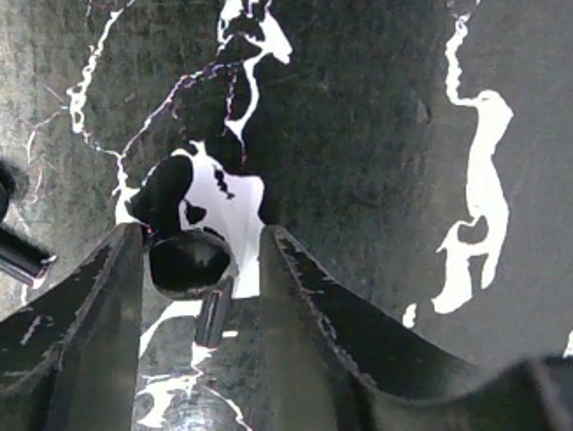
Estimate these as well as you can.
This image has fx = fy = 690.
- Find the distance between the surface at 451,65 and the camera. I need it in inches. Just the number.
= 5.5
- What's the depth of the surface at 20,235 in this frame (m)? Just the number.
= 0.149
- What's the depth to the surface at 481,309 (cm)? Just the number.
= 16.5
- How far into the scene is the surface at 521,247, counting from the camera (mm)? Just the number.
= 159
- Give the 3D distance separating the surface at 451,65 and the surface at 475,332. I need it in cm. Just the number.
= 6.4
